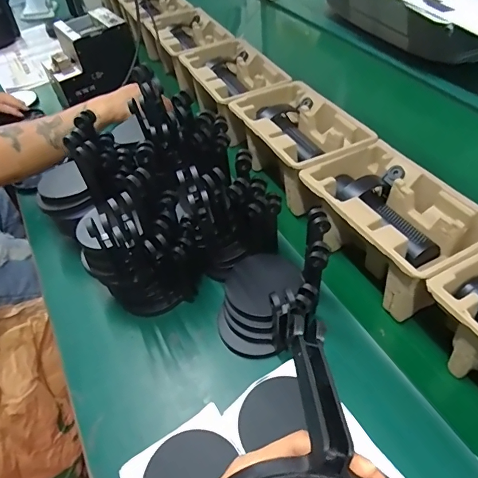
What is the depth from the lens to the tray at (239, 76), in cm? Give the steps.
Edge pixels: (199, 107), (281, 69)
True span parallel to the image plane ≈ 18.2 cm
Span in the image = √((281 - 199)² + (107 - 69)²) = 90 px
Focal length ≈ 420 px
Distance = focal length · true span / span in the image = 420 · 18.2 / 90 = 84.9 cm
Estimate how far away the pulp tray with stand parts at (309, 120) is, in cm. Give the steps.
Edge pixels: (253, 168), (362, 123)
True span parallel to the image plane ≈ 19.8 cm
Span in the image = √((362 - 253)² + (168 - 123)²) = 118 px
Distance = focal length · true span / span in the image = 420 · 19.8 / 118 = 70.5 cm
